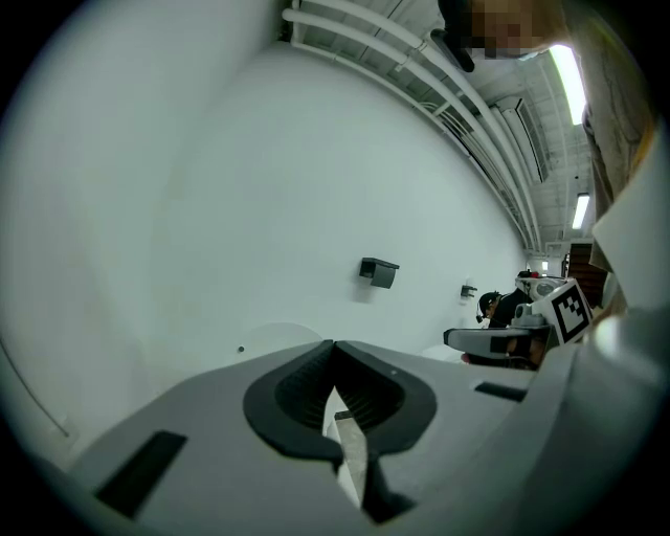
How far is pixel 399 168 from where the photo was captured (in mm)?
880

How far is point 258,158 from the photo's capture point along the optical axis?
1.998ft

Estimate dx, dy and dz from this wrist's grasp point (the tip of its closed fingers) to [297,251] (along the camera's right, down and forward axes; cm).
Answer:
(-18.1, -12.0, 59.9)

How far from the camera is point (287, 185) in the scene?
0.668 m

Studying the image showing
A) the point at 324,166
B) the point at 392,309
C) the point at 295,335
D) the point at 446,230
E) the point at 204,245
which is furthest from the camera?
the point at 446,230

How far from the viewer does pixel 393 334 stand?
935mm

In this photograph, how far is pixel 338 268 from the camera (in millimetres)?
781

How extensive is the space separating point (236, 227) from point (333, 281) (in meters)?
0.511

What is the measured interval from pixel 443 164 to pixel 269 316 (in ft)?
5.464

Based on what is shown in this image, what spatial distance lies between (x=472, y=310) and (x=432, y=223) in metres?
1.121

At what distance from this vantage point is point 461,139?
114.5cm

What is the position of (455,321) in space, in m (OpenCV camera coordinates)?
(1.107, 0.515, 1.209)

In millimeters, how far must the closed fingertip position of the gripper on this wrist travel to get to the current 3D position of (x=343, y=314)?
726

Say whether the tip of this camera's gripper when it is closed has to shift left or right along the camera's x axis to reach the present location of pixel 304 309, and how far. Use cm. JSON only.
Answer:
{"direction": "left", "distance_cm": 15.9}

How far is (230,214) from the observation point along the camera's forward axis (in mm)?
595

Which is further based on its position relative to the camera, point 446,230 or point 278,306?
point 446,230

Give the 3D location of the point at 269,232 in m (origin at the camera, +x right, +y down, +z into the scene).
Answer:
(-0.292, -0.147, 0.660)

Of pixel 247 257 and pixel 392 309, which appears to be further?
pixel 392 309

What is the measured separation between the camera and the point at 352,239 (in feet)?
2.611

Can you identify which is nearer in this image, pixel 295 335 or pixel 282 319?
pixel 295 335

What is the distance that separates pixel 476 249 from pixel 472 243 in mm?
121

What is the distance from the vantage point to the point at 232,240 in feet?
1.992

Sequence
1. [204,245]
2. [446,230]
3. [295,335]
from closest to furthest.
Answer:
[295,335]
[204,245]
[446,230]

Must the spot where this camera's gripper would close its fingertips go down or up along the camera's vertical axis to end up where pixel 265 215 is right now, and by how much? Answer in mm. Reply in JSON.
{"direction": "up", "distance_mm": 280}

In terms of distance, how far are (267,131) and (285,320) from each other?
0.940m

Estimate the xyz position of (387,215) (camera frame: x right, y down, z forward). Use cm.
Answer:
(30.0, -29.5, 86.3)

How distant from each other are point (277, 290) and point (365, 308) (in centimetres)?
47.5
